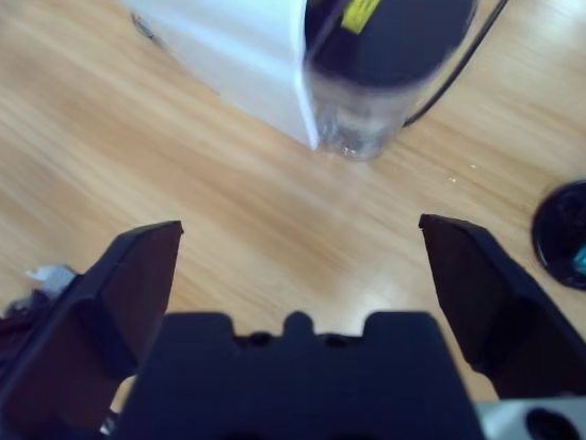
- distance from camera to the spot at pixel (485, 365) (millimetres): 81
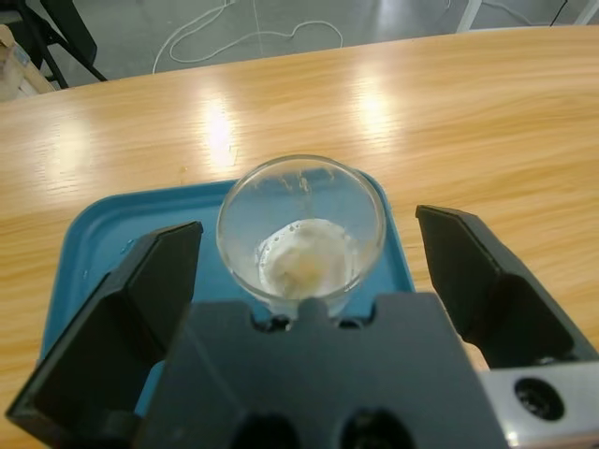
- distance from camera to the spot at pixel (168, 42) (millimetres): 1612
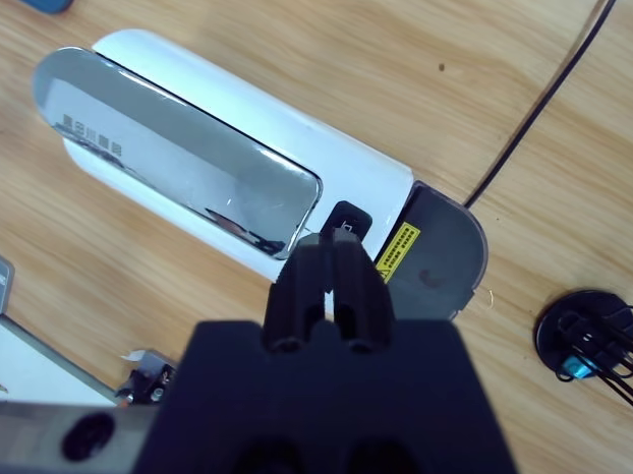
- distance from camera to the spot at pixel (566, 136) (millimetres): 316
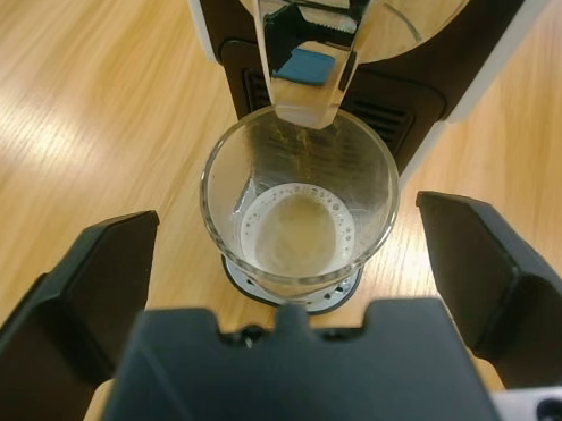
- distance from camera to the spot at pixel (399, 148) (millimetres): 149
